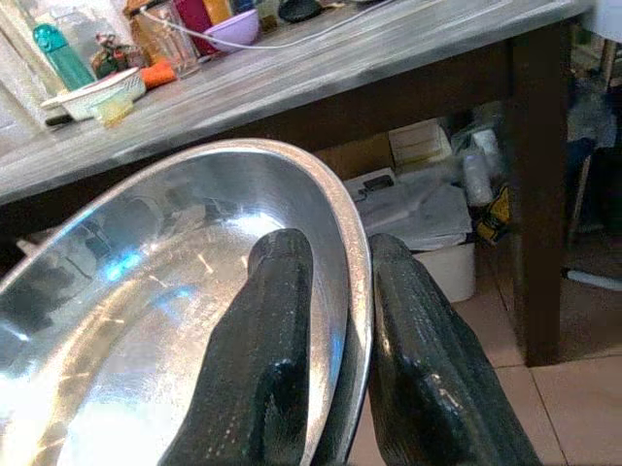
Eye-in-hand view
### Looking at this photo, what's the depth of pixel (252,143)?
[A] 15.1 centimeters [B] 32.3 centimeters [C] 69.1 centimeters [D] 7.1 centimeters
A

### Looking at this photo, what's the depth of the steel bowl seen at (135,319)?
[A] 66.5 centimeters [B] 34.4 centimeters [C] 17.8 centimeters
C

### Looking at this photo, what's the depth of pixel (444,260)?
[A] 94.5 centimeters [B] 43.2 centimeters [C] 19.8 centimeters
A

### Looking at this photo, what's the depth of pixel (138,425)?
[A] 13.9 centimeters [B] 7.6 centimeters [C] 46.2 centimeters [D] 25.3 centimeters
A

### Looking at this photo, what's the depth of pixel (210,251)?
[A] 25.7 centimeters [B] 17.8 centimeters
B

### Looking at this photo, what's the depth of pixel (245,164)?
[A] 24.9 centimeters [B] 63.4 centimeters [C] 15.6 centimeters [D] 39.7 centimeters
C

